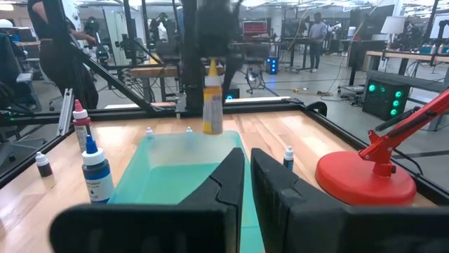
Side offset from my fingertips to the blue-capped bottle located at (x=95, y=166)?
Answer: 6.7in left
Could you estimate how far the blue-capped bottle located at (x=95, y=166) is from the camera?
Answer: 10.9in
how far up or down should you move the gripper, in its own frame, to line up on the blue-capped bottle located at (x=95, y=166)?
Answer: 3.4in down
